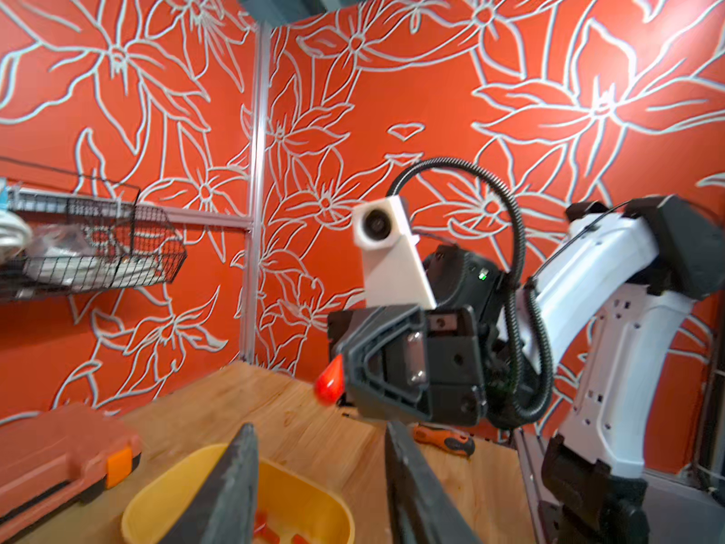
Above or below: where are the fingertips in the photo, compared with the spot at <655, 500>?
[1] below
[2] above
2

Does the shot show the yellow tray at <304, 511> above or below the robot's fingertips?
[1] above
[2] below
2

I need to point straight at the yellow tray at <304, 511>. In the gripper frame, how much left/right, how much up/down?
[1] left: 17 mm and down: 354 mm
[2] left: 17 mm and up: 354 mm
1

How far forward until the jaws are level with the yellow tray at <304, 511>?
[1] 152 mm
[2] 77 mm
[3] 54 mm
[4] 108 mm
1

